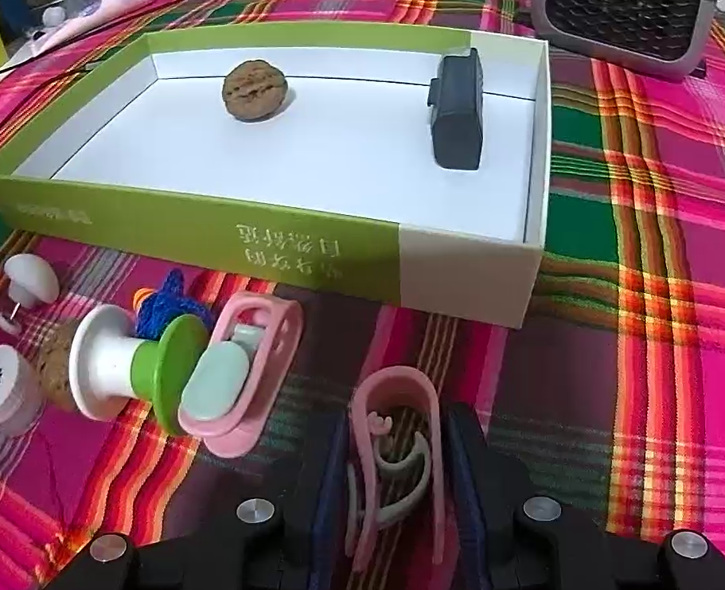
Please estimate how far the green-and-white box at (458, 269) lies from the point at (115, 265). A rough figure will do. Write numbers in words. thirteen centimetres
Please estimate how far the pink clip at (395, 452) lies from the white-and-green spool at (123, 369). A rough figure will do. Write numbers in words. seven centimetres
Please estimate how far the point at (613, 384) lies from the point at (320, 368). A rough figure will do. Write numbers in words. nine centimetres
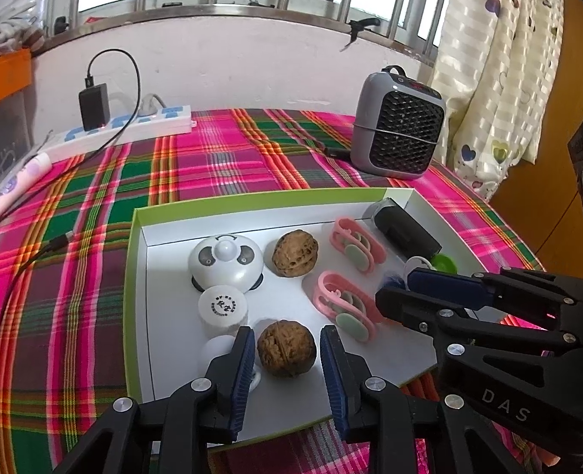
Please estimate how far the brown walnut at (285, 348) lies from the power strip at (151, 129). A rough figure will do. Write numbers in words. thirty-five centimetres
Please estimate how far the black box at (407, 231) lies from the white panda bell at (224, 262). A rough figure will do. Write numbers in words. fourteen centimetres
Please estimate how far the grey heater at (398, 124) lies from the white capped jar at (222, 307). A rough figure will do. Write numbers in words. twenty-seven centimetres
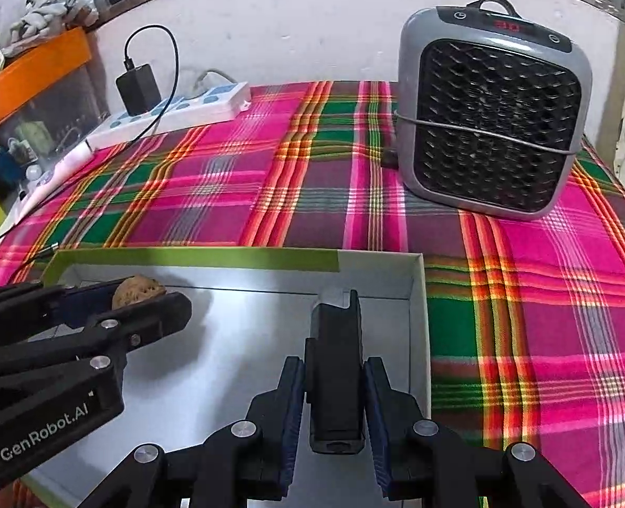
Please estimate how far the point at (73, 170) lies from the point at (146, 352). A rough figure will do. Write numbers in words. thirty-five centimetres
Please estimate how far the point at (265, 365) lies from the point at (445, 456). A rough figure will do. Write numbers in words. ten centimetres
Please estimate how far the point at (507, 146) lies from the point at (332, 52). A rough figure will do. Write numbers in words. thirty-seven centimetres
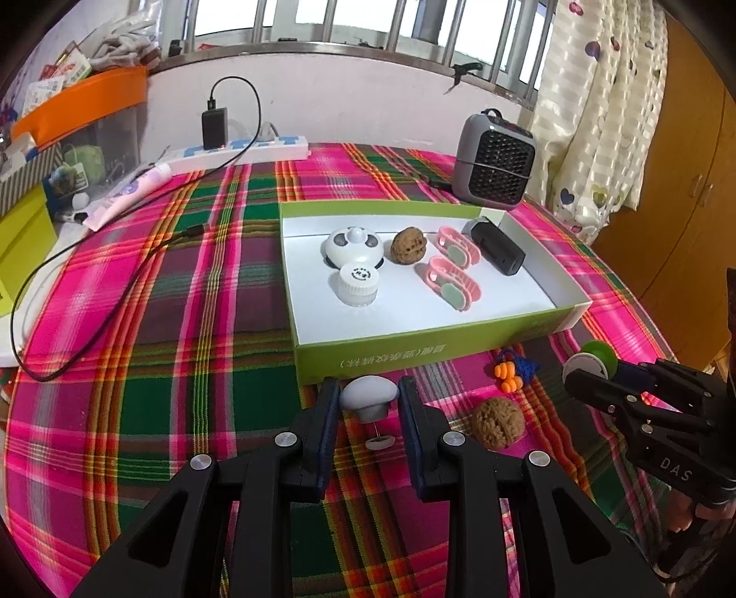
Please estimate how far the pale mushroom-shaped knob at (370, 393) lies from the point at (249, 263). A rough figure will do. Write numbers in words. fifteen centimetres
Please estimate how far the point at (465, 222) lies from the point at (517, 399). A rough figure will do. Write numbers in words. nineteen centimetres
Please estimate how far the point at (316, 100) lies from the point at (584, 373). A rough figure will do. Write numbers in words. sixty-one centimetres
